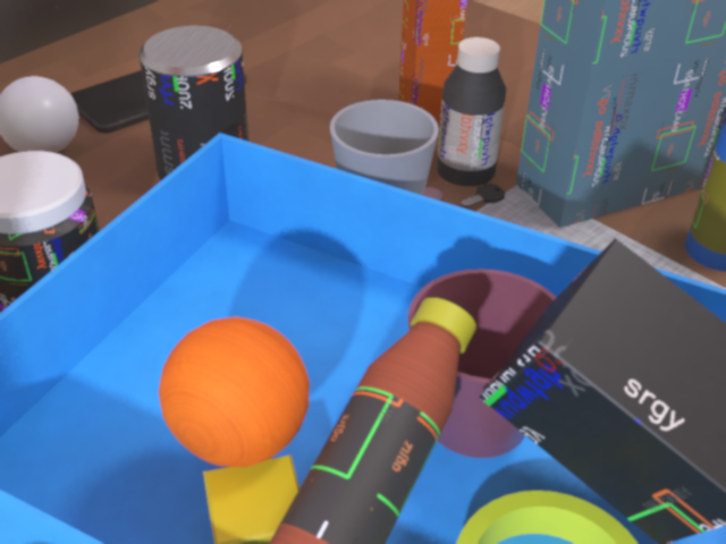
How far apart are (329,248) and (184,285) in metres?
0.104

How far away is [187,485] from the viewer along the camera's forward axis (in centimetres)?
49.7

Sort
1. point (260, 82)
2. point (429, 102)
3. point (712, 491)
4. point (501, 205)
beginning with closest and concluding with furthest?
point (712, 491) → point (501, 205) → point (429, 102) → point (260, 82)

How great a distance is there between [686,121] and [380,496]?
1.347 ft

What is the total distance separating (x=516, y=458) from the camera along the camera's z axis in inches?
20.28

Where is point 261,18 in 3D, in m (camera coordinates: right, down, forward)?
(-0.105, -0.263, 0.947)

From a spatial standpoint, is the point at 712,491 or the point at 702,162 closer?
the point at 712,491

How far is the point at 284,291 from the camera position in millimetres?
619

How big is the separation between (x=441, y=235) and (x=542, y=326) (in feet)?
0.614

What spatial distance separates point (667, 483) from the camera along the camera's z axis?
1.285 feet

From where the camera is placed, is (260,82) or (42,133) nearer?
(42,133)

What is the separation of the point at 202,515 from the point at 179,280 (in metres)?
0.193

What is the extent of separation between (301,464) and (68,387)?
0.504 feet

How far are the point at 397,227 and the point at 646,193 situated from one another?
0.218 m

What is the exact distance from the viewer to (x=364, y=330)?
592 mm

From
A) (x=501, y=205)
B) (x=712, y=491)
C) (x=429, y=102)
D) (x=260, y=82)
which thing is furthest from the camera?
(x=260, y=82)

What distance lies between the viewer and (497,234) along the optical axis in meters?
0.568

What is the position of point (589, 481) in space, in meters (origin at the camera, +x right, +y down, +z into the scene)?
(0.108, 0.100, 0.434)

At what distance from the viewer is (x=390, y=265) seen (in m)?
0.628

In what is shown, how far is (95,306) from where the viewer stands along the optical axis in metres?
0.563

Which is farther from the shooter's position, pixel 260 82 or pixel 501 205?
pixel 260 82

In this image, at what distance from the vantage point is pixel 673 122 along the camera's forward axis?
662 mm

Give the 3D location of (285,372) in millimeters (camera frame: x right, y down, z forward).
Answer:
(-37, 47, 431)
